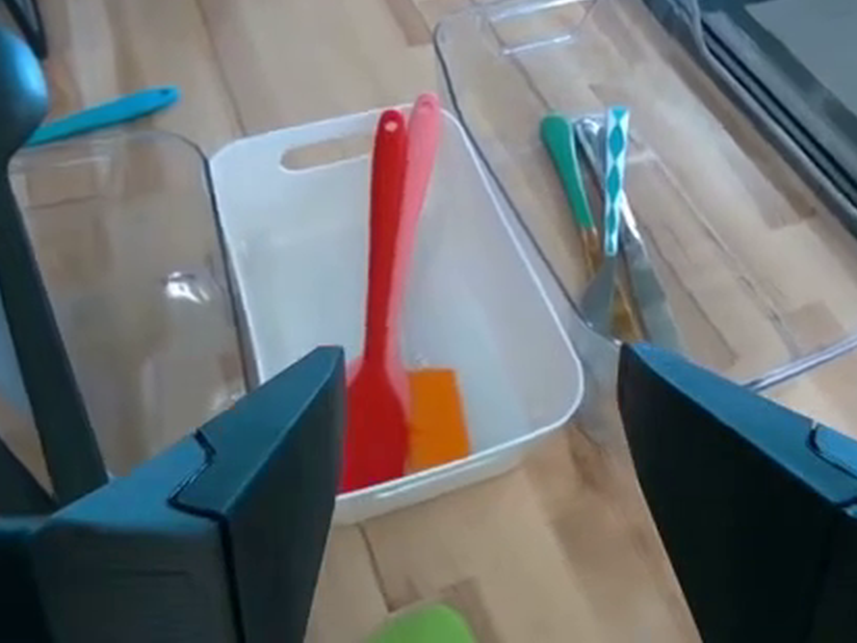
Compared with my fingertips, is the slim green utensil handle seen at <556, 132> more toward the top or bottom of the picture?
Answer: top
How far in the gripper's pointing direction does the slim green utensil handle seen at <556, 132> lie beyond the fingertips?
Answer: about 15.1 inches
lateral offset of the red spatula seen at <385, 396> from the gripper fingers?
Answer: 1.3 inches to the left
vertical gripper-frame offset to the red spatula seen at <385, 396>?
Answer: 5.1 inches down
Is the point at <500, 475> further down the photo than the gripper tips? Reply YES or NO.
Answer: YES
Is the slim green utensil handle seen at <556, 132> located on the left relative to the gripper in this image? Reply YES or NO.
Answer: NO
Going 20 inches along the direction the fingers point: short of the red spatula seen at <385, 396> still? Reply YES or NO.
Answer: NO
